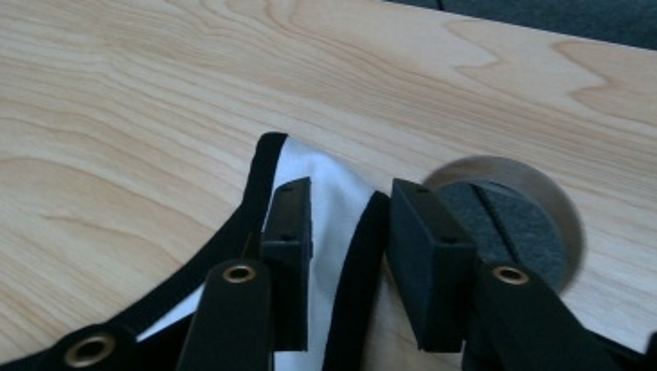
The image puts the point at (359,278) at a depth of 9.6 cm.
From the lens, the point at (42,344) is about 12.1 cm away.
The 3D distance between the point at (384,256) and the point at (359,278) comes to 0.9 cm.
